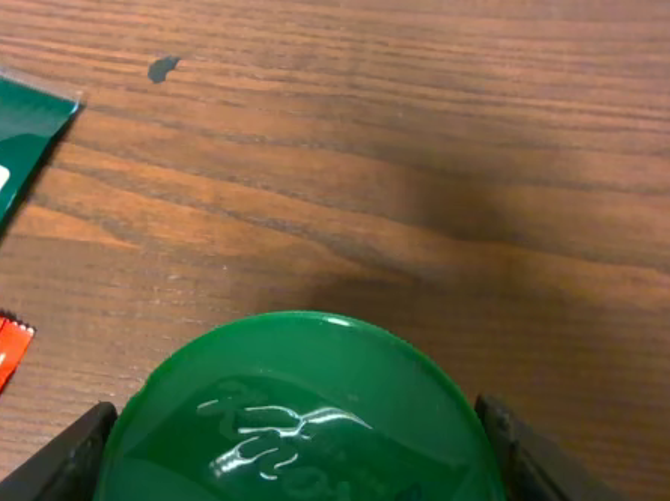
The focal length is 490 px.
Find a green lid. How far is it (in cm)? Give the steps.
Position in the image: (297, 437)
Edge pixels: (115, 426), (479, 426)
Size in pixels = 479 - 115 = 364 px
Actual size ≈ 6.1 cm
Distance from the camera = focal length · actual size / size in pixels = 490 · 6.1 / 364 = 8.2 cm
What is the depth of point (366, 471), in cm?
7.7
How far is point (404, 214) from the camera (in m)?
0.188
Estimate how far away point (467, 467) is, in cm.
7.8
